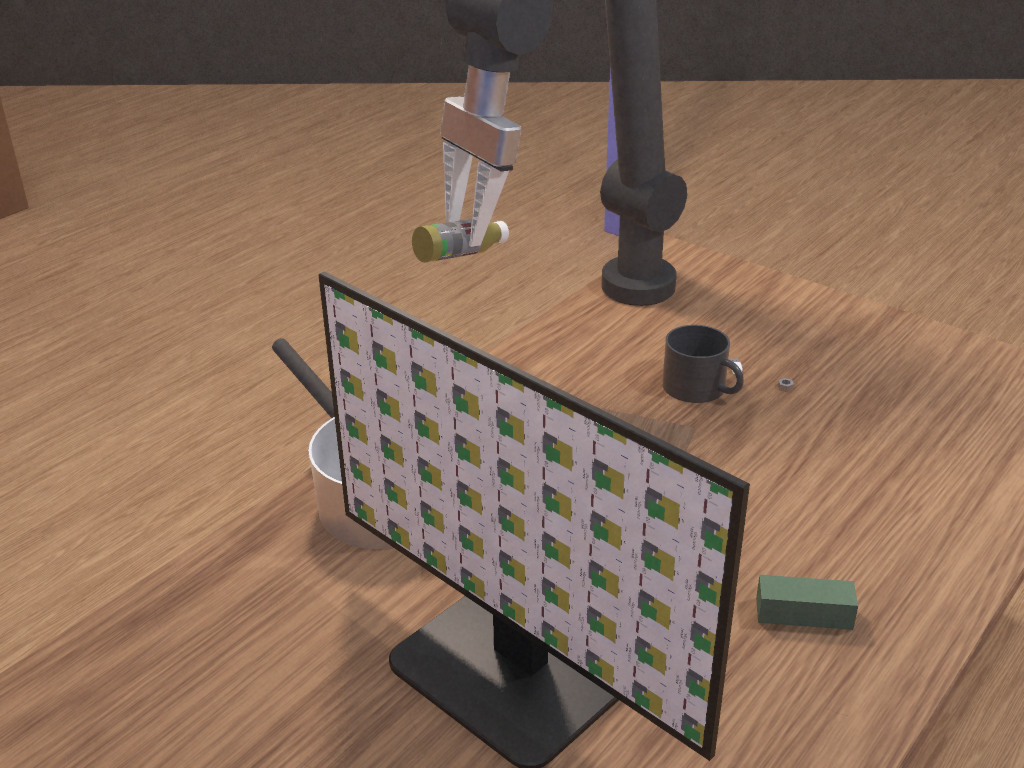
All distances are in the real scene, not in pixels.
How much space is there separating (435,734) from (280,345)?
0.603m

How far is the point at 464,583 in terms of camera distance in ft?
4.013

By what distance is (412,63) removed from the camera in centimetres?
461.7

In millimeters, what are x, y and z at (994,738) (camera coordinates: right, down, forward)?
(799, 587, 1951)

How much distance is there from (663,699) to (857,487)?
550 mm

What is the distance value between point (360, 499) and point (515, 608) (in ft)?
0.772

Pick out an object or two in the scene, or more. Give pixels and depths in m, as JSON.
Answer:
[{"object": "bottle", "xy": [453, 240], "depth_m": 1.586}, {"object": "block", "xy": [806, 602], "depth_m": 1.276}]

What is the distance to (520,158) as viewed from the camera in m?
4.015

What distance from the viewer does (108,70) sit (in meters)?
4.641

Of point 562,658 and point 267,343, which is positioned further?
point 267,343

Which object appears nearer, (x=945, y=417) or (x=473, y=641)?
(x=473, y=641)

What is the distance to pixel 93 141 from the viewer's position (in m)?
4.181

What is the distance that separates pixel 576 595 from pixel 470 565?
0.490 feet

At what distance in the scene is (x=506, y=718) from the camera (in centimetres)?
117.9

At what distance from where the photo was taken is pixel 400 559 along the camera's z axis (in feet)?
4.568

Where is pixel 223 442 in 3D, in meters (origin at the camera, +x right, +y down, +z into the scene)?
(-0.652, 0.132, 2.664)

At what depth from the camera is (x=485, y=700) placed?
3.933ft

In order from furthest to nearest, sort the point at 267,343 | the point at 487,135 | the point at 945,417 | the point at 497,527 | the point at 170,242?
1. the point at 170,242
2. the point at 267,343
3. the point at 945,417
4. the point at 487,135
5. the point at 497,527
